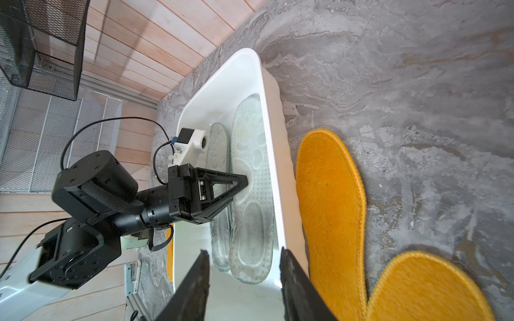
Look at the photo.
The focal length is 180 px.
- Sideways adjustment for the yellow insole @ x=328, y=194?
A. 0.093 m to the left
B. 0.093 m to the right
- B
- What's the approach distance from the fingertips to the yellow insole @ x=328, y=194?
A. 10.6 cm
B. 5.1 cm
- A
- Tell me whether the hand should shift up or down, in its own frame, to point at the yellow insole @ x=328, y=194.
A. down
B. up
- A
